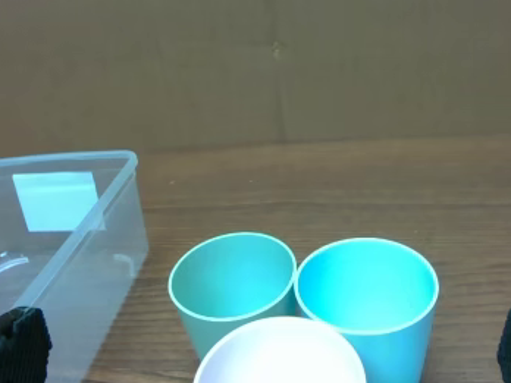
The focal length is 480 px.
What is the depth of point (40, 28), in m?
0.62
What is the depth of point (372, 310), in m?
0.30
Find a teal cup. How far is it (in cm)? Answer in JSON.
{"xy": [367, 288], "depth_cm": 29.6}
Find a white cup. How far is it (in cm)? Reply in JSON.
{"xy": [279, 373], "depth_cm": 22.3}
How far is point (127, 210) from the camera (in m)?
0.39
